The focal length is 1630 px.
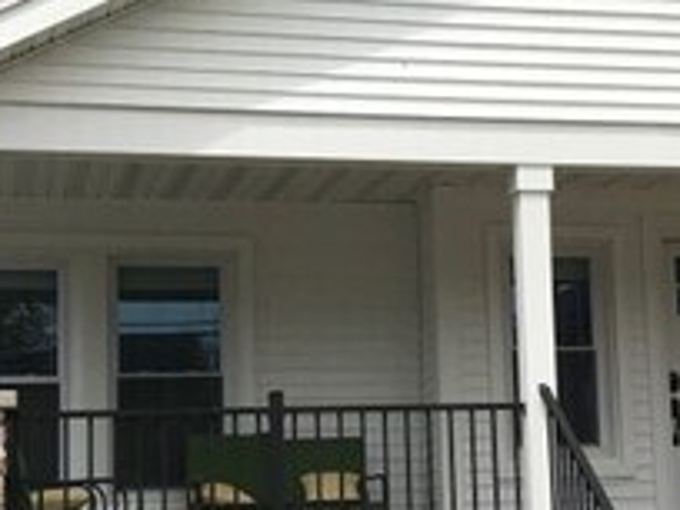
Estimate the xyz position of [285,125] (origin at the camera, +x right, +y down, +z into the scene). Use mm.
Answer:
(-289, -694, 8775)

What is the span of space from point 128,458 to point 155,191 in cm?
169

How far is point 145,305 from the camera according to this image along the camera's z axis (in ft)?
34.7

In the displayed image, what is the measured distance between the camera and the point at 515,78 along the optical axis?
29.7 ft

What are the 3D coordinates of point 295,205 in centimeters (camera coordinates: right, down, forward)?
(-29, -33, 1076)

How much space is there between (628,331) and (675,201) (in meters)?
0.96

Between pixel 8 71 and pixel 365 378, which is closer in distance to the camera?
pixel 8 71

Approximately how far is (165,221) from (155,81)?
2.02 meters

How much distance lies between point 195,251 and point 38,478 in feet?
6.08

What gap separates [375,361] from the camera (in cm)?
1075

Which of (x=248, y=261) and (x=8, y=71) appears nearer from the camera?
(x=8, y=71)

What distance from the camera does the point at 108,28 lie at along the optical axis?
865 cm

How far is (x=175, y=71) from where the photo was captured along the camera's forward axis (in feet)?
28.6

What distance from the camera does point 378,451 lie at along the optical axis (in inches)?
414

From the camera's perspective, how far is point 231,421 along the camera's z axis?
10330mm

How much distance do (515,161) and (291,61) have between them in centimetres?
134

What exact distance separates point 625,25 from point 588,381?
2.57m

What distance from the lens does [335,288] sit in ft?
35.3

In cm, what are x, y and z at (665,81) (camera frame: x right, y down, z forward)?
(186, -99, 922)

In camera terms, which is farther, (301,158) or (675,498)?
(675,498)

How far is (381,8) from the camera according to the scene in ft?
29.6
